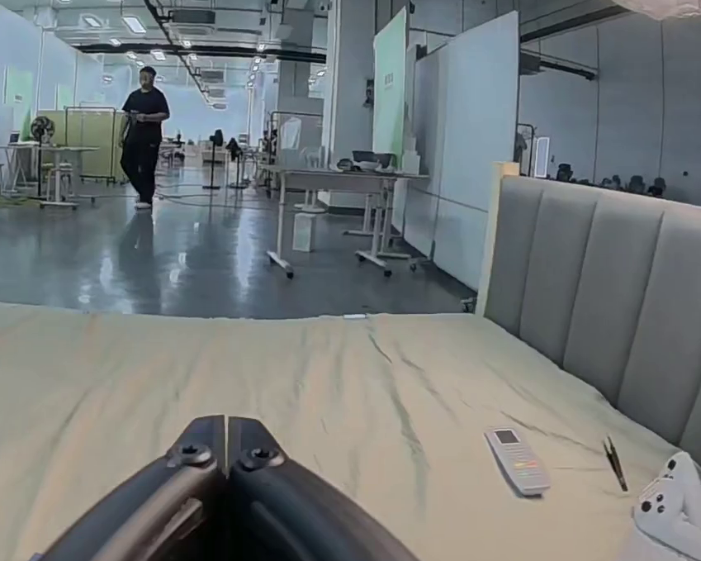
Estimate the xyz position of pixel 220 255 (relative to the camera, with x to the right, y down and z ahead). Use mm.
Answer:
(-999, -186, 3533)

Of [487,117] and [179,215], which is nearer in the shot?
[487,117]

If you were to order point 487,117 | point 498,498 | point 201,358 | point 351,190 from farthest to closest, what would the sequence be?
point 351,190 > point 487,117 > point 201,358 > point 498,498

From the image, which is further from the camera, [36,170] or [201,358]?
[36,170]

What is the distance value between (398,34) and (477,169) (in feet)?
5.33

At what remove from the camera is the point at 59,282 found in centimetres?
249.0

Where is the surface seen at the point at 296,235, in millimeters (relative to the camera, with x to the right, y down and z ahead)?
(-442, -363, 3809)

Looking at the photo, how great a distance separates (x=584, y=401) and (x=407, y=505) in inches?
16.50

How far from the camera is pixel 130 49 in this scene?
5943 millimetres

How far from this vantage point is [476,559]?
43.8 centimetres

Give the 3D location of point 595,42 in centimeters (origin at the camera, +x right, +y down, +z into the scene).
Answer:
(481.2, -408.5, 736.2)

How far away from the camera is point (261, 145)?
6.81 m

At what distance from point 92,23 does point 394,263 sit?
6.54 meters

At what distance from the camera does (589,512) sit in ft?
1.66

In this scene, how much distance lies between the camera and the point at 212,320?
990mm

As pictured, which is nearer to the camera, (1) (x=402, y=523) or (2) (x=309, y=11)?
(1) (x=402, y=523)

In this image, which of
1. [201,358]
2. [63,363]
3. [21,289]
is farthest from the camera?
[21,289]

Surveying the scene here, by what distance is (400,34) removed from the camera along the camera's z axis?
3.71 metres

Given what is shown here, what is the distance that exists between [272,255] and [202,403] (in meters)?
2.77

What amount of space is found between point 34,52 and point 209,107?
3.13 meters

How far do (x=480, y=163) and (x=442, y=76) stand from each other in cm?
100.4

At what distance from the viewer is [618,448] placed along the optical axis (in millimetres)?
628

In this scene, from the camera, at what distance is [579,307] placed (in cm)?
85.2
